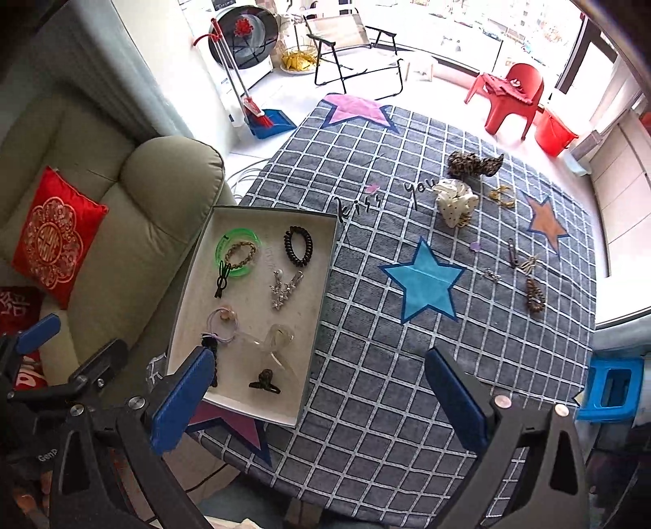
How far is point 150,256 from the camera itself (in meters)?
0.517

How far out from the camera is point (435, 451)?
265 millimetres

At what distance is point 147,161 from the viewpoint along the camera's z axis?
1.882 ft

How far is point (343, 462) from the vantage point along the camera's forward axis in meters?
0.277

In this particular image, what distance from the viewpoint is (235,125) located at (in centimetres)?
116.9

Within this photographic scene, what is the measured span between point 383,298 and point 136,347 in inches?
27.44

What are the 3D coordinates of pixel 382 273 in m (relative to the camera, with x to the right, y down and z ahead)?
(0.091, -0.007, 0.351)

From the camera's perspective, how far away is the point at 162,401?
71 millimetres

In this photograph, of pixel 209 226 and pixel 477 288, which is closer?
pixel 477 288

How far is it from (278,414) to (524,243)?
1.642 feet

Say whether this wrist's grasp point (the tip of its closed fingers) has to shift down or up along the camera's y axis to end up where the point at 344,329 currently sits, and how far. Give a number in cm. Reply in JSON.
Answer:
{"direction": "down", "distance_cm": 3.3}

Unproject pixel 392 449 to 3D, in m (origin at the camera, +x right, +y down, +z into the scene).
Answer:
(0.101, 0.235, 0.276)

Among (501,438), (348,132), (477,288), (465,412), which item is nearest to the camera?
(501,438)

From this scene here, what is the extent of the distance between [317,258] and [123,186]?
0.800 metres

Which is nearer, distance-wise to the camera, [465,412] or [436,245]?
[465,412]

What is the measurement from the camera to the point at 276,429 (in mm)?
299

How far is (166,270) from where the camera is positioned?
560 mm

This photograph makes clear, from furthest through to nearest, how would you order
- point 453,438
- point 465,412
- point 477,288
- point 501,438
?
point 477,288
point 453,438
point 465,412
point 501,438

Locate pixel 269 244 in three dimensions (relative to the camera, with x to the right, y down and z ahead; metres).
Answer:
(-0.075, -0.051, 0.377)

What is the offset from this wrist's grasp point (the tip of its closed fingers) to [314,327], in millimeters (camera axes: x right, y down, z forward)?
(-7, 30, 206)

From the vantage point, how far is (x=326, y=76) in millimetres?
1350

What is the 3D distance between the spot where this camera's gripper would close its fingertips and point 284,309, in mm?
222

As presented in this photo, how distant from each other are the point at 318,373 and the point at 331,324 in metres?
0.069

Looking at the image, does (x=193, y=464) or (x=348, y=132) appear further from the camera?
(x=193, y=464)

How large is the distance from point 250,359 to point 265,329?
48 mm

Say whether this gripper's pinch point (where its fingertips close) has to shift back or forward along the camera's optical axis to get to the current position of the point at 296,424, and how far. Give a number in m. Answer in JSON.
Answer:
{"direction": "forward", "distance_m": 0.140}

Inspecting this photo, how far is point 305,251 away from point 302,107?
4.467 ft
